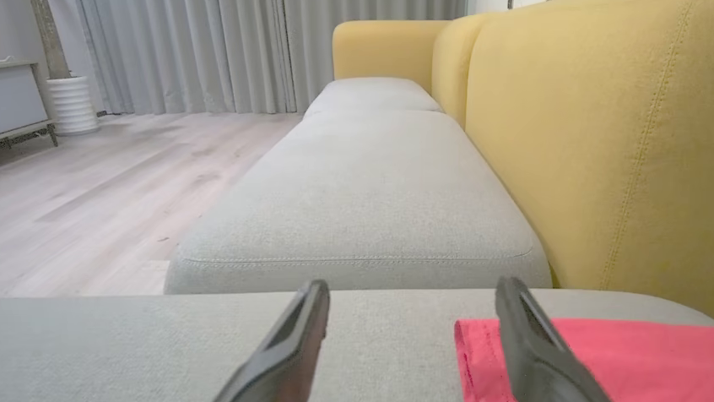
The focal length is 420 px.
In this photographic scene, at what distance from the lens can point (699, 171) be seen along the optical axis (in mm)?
427

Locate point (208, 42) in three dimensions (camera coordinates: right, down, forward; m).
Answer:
(-1.140, -1.221, 3.574)

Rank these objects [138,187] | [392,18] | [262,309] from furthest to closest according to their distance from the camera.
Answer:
1. [392,18]
2. [138,187]
3. [262,309]

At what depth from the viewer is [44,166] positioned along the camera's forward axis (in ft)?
7.757

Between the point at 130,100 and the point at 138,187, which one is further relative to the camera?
the point at 130,100

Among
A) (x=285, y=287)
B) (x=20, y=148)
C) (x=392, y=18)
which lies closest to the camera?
(x=285, y=287)

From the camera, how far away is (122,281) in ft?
3.911

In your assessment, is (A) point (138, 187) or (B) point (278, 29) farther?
(B) point (278, 29)

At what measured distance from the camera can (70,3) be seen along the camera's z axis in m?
3.504

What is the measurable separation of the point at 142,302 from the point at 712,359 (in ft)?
1.534

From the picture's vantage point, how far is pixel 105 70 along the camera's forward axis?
3.721 m

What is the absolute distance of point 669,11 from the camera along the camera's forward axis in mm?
434

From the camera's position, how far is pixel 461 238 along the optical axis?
0.568m

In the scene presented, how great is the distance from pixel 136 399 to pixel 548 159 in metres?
0.631

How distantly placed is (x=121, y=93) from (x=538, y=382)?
427.8 centimetres

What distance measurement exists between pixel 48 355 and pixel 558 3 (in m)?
0.939

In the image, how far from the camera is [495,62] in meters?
1.084

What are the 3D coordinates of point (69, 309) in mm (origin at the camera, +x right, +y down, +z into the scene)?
(-271, 104, 410)

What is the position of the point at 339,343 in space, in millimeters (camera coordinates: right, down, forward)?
(-14, 113, 324)

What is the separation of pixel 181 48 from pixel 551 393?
399.2 cm

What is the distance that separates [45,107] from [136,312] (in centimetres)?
290.0

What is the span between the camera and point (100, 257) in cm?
133.9

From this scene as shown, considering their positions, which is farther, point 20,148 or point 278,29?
point 278,29
